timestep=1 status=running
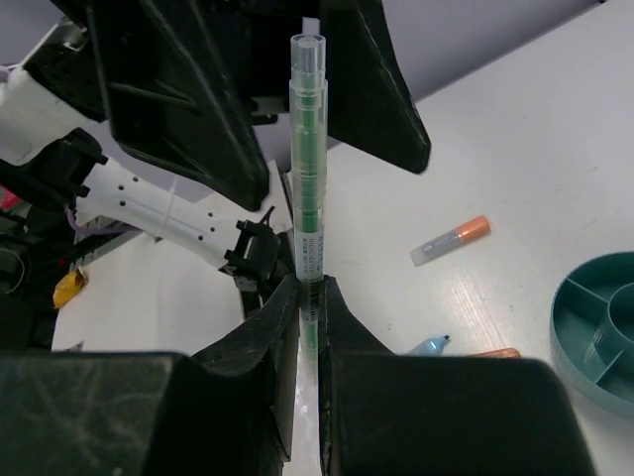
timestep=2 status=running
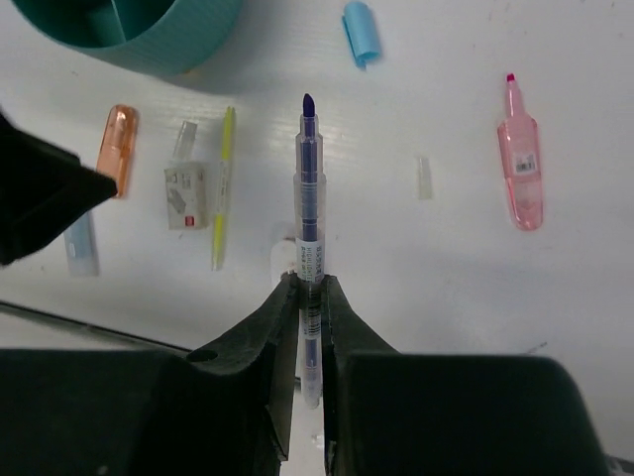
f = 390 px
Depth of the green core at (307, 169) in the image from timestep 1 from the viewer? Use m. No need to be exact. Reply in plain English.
The green core at (307, 169) in the image from timestep 1 sits about 0.10 metres away.
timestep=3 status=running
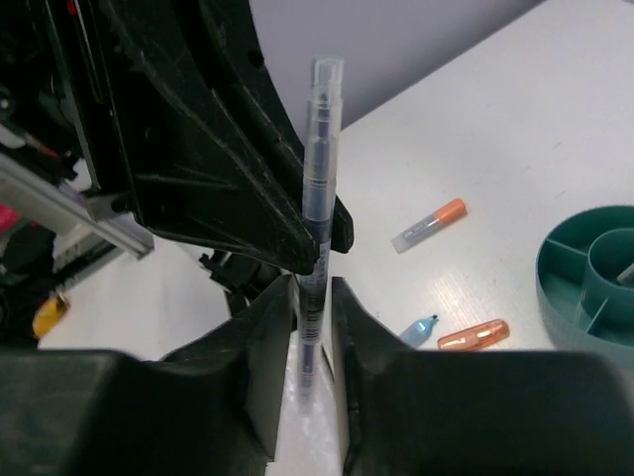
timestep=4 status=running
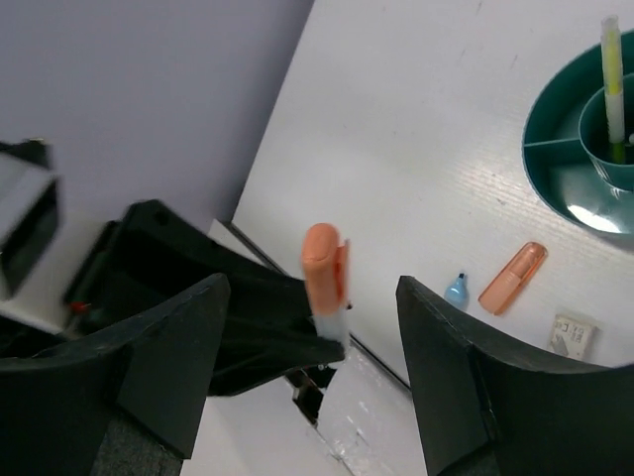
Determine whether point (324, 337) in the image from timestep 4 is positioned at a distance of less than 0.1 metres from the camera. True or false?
false
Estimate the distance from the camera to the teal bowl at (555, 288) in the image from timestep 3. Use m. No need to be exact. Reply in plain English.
0.44 metres, roughly.
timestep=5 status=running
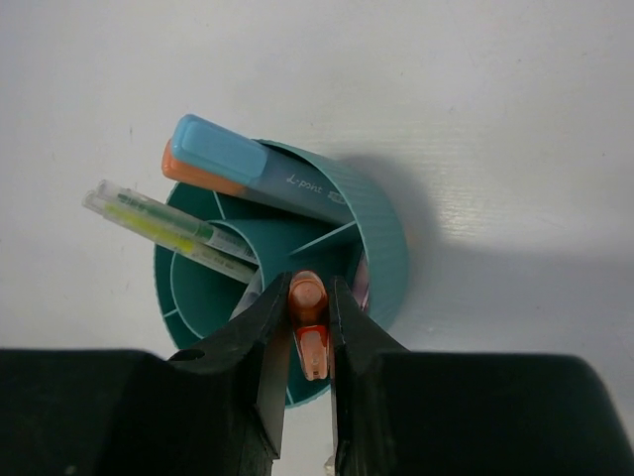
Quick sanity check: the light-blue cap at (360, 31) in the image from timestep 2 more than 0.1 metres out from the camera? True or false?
true
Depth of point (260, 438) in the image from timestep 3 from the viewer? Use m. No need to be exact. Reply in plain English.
It's 0.08 metres away.
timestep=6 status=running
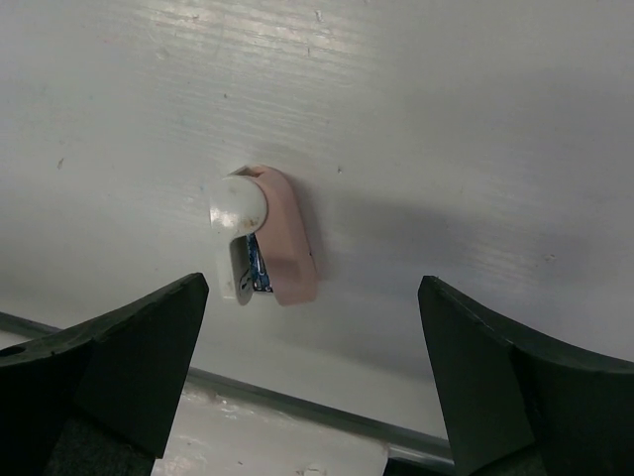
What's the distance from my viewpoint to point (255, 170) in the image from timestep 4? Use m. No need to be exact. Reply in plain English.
Maybe 0.71 metres.
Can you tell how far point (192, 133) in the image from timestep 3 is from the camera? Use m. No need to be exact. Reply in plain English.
I'd say 0.14 metres.
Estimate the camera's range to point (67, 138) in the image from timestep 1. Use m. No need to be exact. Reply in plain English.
0.43 metres.
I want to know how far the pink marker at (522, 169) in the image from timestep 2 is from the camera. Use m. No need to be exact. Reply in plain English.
That's 0.29 metres.
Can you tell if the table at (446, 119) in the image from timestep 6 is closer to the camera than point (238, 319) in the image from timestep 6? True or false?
true
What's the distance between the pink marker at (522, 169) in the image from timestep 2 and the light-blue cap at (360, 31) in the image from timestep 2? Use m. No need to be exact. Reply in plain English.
Just about 0.16 metres.
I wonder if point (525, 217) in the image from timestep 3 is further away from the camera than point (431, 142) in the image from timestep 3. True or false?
false
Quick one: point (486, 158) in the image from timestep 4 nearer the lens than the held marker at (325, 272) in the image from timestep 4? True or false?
false
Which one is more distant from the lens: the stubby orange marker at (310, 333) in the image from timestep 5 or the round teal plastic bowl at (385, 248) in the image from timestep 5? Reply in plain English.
The round teal plastic bowl sits farther back.
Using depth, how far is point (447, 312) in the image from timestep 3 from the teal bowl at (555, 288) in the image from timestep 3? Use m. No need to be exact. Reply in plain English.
About 0.13 metres apart.
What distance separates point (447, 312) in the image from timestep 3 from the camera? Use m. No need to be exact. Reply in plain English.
About 0.50 metres from the camera.
